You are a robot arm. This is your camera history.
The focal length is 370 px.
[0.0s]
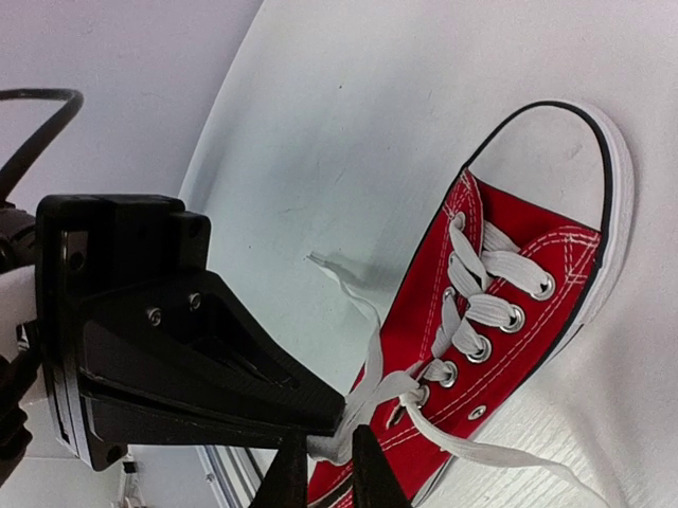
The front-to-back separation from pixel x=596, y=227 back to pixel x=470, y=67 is 92 mm.
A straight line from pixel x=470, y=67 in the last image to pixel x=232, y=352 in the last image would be 208 mm long.
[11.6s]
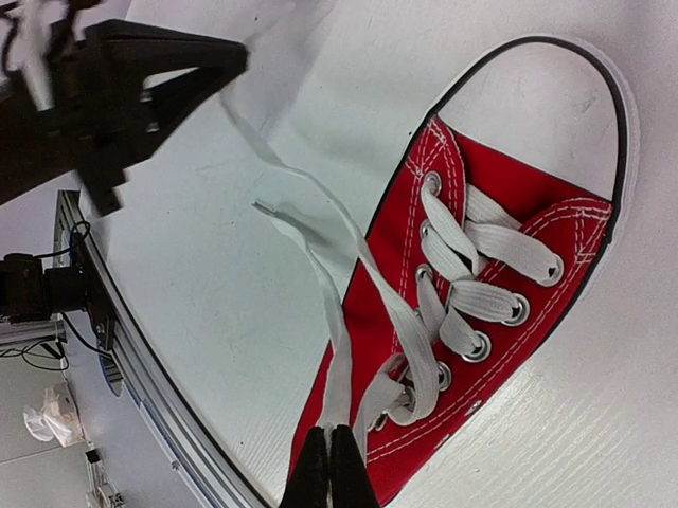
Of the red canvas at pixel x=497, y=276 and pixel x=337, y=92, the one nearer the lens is the red canvas at pixel x=497, y=276.
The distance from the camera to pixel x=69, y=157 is 127 mm.
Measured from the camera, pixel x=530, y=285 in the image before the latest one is 111 mm away.
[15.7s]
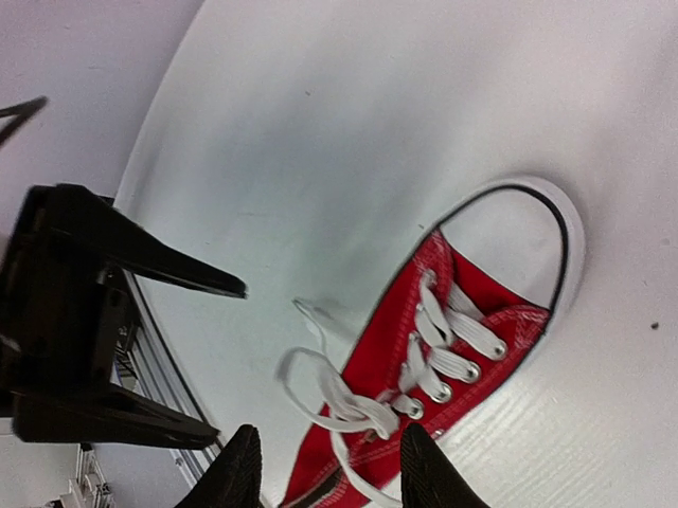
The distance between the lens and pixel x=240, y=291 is 134 mm.
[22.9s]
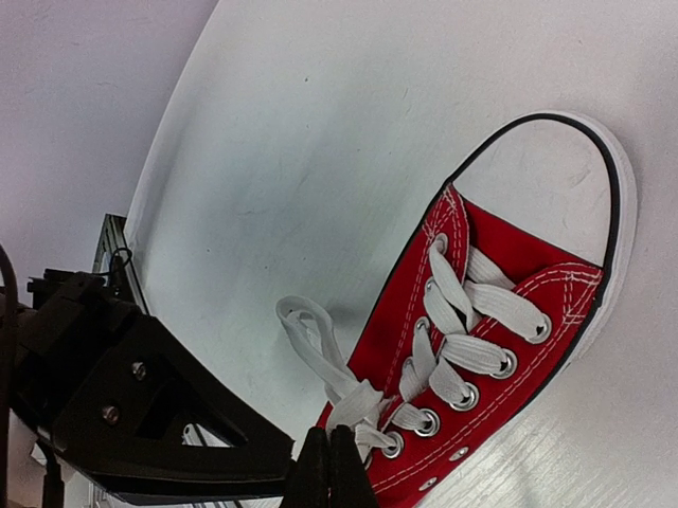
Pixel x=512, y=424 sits 138 mm from the camera.
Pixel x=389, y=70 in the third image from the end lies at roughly 167 mm from the camera.
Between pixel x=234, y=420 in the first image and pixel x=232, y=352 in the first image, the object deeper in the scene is pixel x=232, y=352 in the first image.
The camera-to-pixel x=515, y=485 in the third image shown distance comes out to 168 mm.
